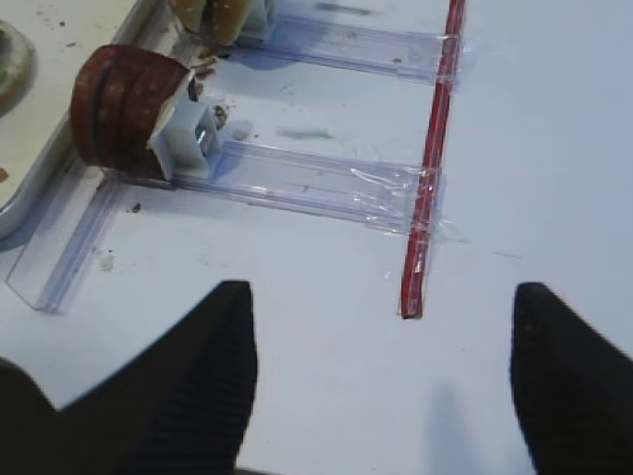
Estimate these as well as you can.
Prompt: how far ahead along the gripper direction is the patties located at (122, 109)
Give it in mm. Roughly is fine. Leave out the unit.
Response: 182

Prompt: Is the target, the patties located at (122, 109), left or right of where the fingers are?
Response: left

